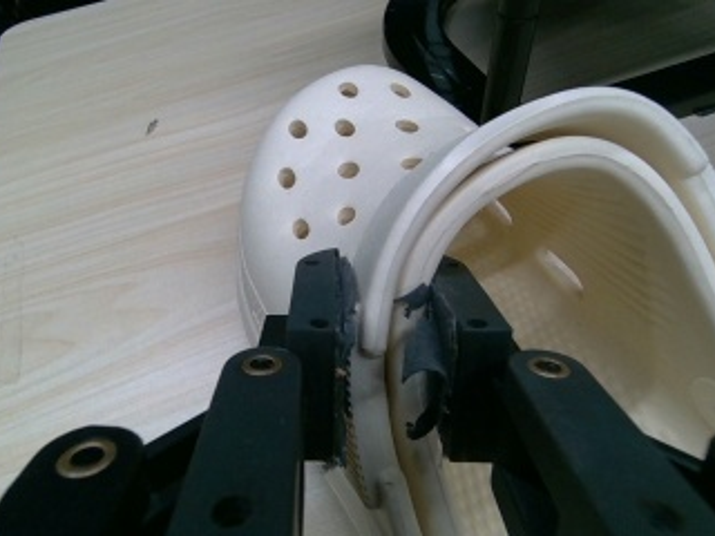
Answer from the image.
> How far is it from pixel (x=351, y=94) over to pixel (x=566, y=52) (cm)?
About 20.9 centimetres.
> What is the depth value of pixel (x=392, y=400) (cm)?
8.9 centimetres, roughly.
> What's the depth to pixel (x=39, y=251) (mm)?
Pixel (x=39, y=251) sits about 243 millimetres away.
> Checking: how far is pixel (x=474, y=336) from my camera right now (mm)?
Around 77 millimetres.
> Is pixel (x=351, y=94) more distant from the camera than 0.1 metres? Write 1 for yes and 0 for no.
1
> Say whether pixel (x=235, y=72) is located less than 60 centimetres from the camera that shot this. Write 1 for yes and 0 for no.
1
